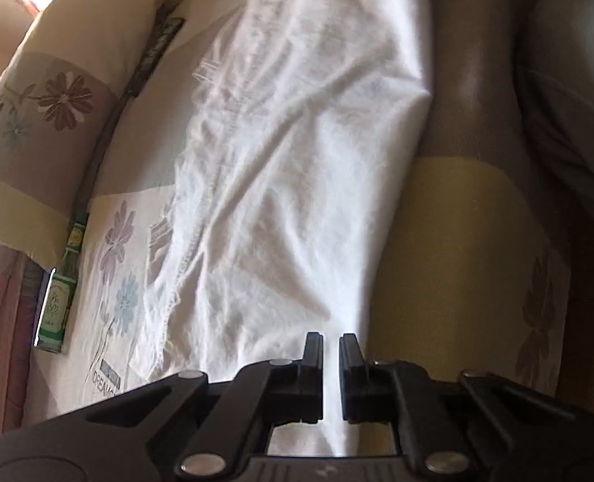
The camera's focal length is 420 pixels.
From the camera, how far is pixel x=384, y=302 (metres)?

0.198

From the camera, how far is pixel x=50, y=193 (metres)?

0.621

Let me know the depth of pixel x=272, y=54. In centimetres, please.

33.4

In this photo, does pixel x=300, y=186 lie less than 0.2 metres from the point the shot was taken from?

no

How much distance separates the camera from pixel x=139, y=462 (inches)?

2.3

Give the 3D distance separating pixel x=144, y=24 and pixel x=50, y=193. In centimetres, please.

35.1

